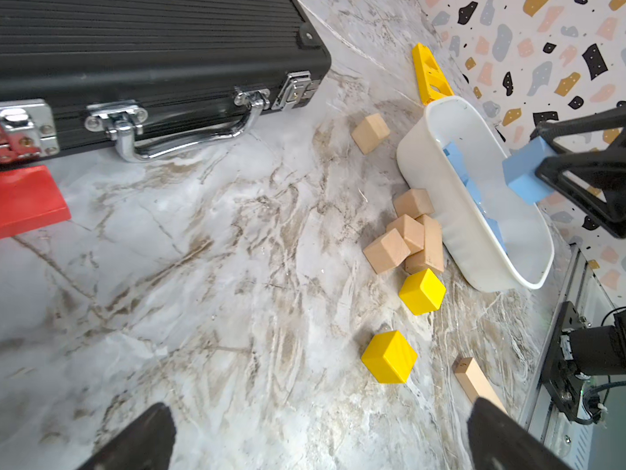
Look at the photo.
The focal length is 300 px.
Prompt: The surface at (424, 367) and the surface at (394, 334): distance?
(1) 0.142 m
(2) 0.075 m
Response: 2

Prompt: Camera distance of the surface at (516, 172)?
(1) 0.230 m
(2) 0.414 m
Response: 1

Prompt: Compute the norm of the vector from the surface at (306, 334) to the surface at (580, 257).
(1) 1.310 m
(2) 0.724 m
Response: 2

Prompt: Is the camera more than 1 m away from the surface at (370, 31)?
(1) Yes
(2) No
Response: 2

Prompt: Is the surface at (580, 257) further back in the scene than the surface at (424, 367)?
(1) No
(2) Yes
Response: 2

